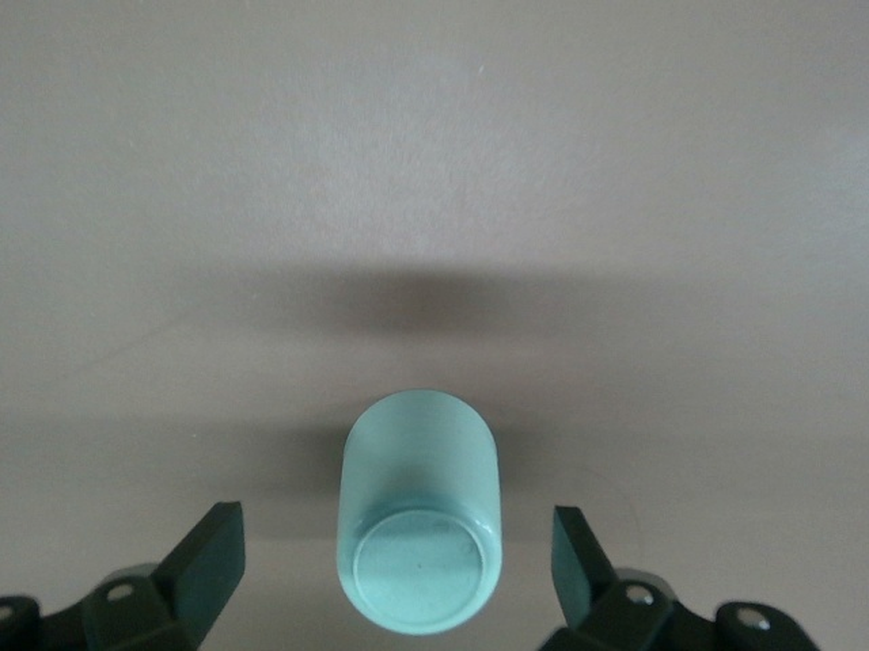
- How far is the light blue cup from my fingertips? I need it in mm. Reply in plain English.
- Approximately 12 mm.
